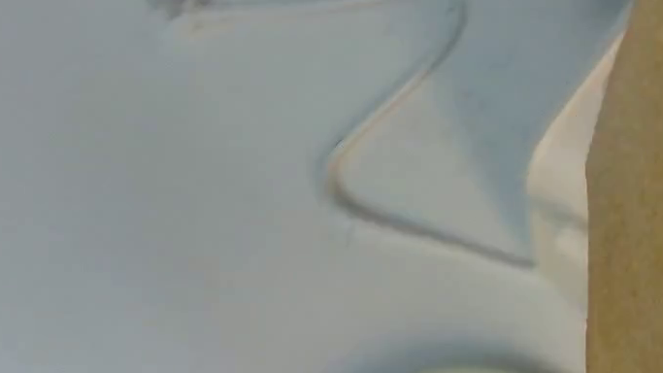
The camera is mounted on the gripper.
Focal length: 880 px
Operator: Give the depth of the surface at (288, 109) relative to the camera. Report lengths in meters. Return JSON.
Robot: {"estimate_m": 0.63}
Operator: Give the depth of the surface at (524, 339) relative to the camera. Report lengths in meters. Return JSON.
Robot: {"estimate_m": 0.50}
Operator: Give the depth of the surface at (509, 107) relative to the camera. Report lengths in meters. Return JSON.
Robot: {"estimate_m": 0.57}
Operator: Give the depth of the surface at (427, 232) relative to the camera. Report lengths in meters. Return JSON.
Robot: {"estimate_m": 0.55}
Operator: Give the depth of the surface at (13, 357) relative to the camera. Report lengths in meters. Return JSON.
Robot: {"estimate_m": 0.61}
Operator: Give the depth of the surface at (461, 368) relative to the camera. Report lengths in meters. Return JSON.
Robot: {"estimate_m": 0.50}
